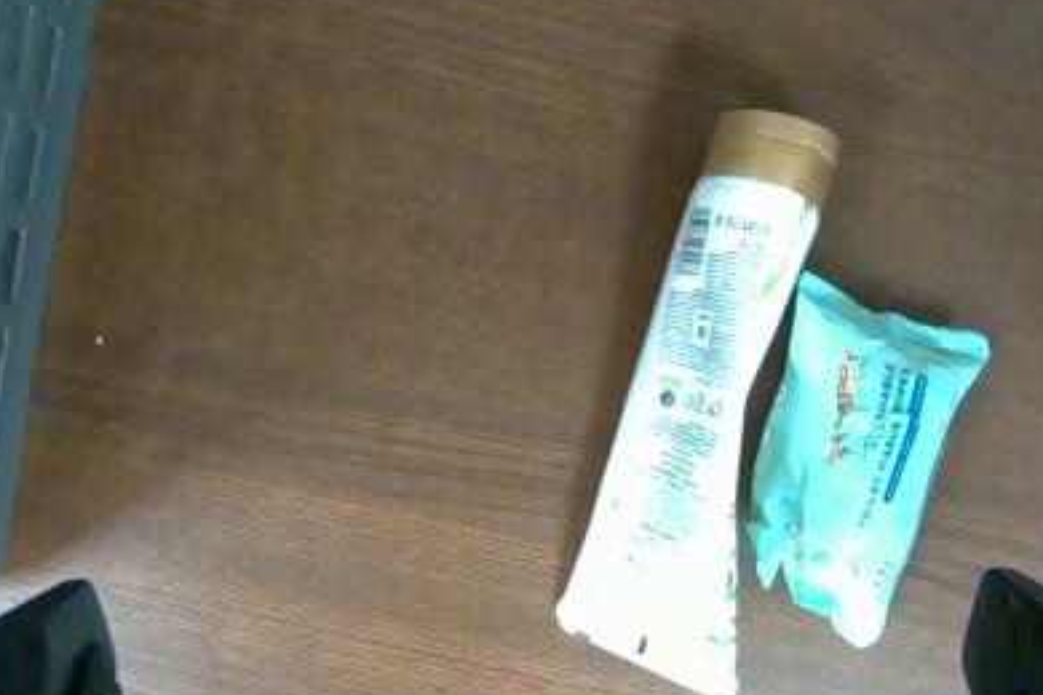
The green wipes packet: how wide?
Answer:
2.5 inches
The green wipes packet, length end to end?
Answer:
4.6 inches
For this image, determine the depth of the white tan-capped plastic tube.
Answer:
12.8 inches
